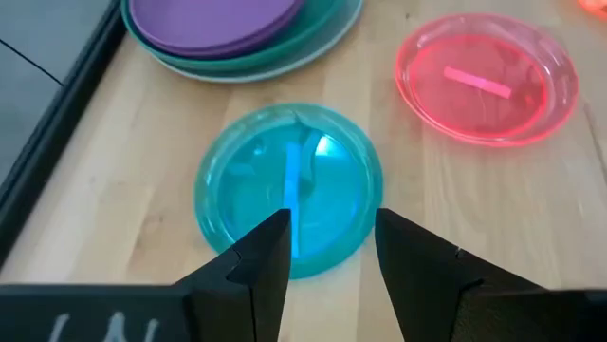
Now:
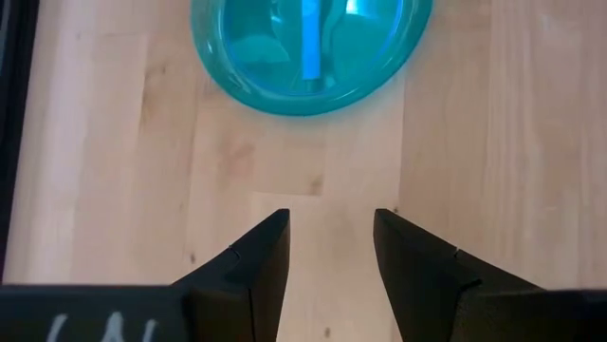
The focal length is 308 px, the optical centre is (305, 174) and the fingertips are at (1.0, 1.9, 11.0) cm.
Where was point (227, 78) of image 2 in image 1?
[216, 237]
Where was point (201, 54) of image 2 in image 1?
[197, 213]
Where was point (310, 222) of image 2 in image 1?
out of view
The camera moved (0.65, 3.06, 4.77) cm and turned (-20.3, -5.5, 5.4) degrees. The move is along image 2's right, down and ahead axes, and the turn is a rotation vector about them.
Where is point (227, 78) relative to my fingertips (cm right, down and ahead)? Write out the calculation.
Match in image 1: (216, 237)
Lens distortion: small
Corrected for the turn = (216, 237) rotated by (20.3, 5.5, -5.4) degrees = (249, 133)
Shift in y = 133 - 78 = 55 px
Pixels from centre = 133 - 174 = -41 px
Depth = (focal length * move down - pixels from centre * move ahead) / shift = (308 * 3.06 - (-41) * 4.77) / 55 = (942.48 - (-195.57)) / 55 = 1138.05 / 55 = 20.7 cm
Right of the camera = (x - centre x) * depth / focal length = (227 - 305) * 20.7 / 308 = -5.2 cm
Down from the camera = (y - centre y) * depth / focal length = (78 - 174) * 20.7 / 308 = -6.5 cm
Offset = (right, down, depth) - fingertips = (-5.2, -6.5, 20.7) - (1.0, 1.9, 11.0) = (-6.2, -8.4, 9.7) cm
Between the fingers? no
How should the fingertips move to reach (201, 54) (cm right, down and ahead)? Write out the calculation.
Match in image 1: (197, 213)
Lens distortion: small
Corrected for the turn = (197, 213) rotated by (20.3, 5.5, -5.4) degrees = (227, 112)
Shift in y = 112 - 54 = 58 px
Pixels from centre = 112 - 174 = -62 px
Depth = (focal length * move down - pixels from centre * move ahead) / shift = (308 * 3.06 - (-62) * 4.77) / 58 = (942.48 - (-295.74)) / 58 = 1238.22 / 58 = 21.3 cm
Right of the camera = (x - centre x) * depth / focal length = (201 - 305) * 21.3 / 308 = -7.2 cm
Down from the camera = (y - centre y) * depth / focal length = (54 - 174) * 21.3 / 308 = -8.3 cm
Offset = (right, down, depth) - fingertips = (-7.2, -8.3, 21.3) - (1.0, 1.9, 11.0) = (-8.2, -10.2, 10.3) cm
Between the fingers? no
